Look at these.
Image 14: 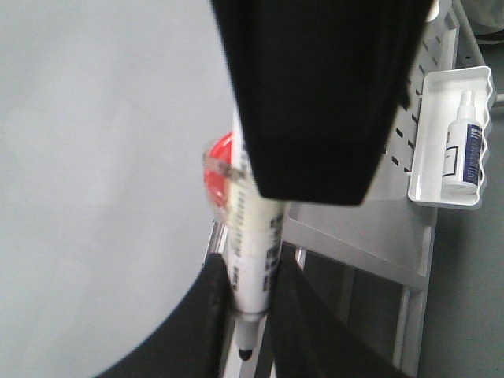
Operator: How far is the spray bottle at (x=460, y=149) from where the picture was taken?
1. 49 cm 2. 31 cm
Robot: 1
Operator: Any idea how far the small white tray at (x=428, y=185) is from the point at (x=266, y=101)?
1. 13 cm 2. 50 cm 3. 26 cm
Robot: 2
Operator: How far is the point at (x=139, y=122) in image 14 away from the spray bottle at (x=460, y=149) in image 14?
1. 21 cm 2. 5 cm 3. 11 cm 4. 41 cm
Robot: 4
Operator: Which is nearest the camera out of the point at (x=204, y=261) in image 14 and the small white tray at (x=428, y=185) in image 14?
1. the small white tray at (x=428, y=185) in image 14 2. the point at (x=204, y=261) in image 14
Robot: 2
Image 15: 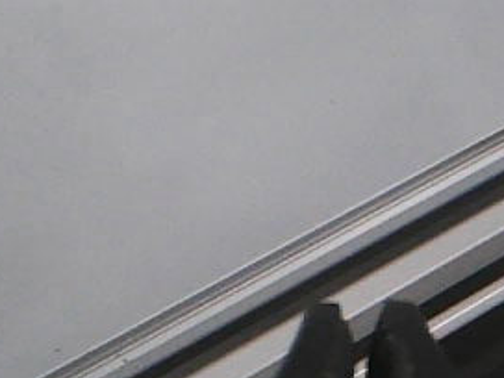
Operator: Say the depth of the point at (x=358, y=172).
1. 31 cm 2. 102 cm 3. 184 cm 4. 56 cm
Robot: 1
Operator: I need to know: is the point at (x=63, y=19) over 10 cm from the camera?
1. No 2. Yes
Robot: 2
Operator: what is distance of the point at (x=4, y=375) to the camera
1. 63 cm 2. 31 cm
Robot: 2
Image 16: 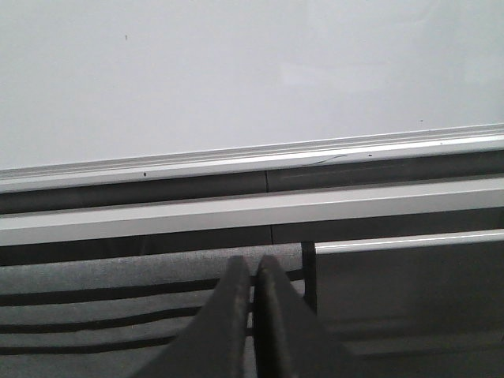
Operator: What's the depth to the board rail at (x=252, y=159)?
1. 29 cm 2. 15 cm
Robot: 1
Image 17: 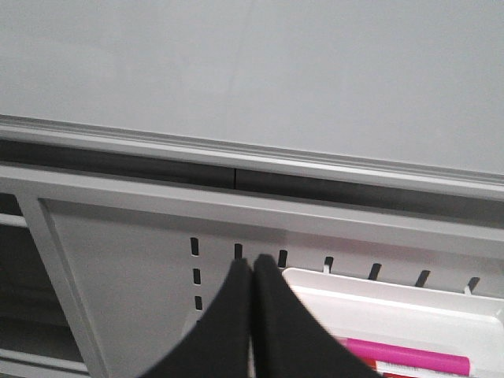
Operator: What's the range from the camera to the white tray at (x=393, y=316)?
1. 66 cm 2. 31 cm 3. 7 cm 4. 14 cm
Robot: 2
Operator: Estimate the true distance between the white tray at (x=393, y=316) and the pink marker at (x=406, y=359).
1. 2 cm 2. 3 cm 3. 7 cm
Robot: 2
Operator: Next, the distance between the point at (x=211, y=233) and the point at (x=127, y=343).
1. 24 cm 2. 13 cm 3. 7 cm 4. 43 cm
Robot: 1
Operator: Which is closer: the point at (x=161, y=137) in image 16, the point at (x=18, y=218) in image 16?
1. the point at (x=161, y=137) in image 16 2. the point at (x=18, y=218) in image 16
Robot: 1
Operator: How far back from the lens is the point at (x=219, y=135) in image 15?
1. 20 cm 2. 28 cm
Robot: 2
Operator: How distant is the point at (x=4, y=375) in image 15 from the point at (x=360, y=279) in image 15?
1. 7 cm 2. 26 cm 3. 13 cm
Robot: 3
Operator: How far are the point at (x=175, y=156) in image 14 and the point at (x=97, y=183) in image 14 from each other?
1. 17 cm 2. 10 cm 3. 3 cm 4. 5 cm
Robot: 4
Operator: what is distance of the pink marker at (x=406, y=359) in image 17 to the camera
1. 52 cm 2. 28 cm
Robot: 2
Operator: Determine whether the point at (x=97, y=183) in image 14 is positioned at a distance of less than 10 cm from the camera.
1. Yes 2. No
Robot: 2
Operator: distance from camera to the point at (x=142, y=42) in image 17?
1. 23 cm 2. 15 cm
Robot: 1
